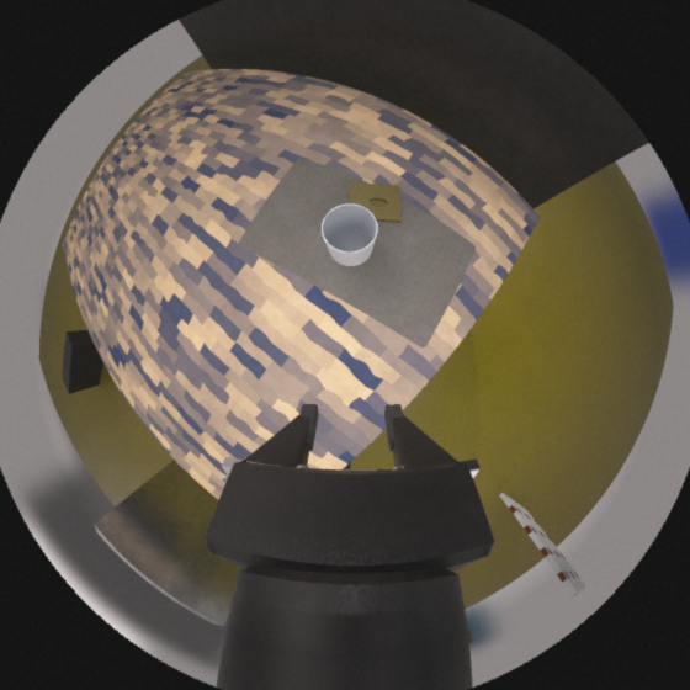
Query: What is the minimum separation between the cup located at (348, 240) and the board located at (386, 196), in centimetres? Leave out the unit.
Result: 1.2
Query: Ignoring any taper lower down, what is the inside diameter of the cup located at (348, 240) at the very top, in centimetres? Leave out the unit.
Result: 7.5
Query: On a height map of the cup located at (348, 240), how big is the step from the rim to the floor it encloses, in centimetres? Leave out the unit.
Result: 7.6
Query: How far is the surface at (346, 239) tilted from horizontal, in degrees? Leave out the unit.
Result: 0
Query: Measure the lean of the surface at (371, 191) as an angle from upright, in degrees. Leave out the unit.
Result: 89
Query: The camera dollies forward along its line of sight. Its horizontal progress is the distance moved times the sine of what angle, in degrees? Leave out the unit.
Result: 6
